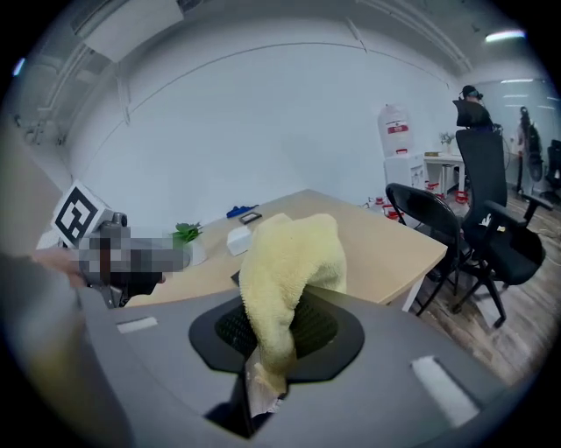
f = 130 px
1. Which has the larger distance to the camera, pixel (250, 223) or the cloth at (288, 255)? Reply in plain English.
Pixel (250, 223) is the farther one.
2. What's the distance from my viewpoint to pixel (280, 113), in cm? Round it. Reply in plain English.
Roughly 86 cm from the viewpoint.
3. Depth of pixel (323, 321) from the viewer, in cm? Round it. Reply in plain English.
Approximately 6 cm.
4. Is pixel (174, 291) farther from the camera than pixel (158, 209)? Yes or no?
no
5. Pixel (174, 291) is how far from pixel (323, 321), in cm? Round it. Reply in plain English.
~47 cm
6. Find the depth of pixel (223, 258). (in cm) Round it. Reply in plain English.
It's 43 cm away.
